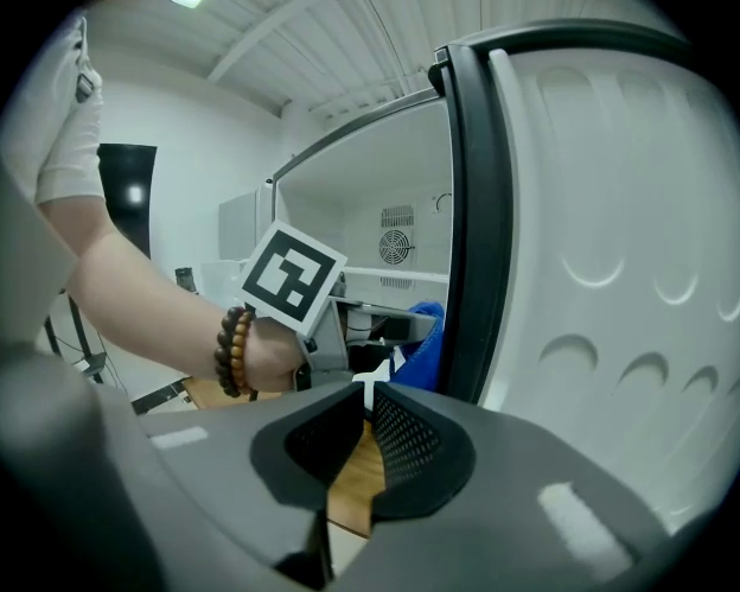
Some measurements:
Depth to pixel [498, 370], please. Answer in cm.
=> 10.5 cm.
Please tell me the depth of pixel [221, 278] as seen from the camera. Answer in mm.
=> 598 mm.
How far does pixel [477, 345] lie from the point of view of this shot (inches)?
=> 4.3 in.
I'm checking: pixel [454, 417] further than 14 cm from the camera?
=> No.
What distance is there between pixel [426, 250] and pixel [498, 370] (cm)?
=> 31.1 cm.
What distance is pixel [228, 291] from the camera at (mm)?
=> 588 mm.
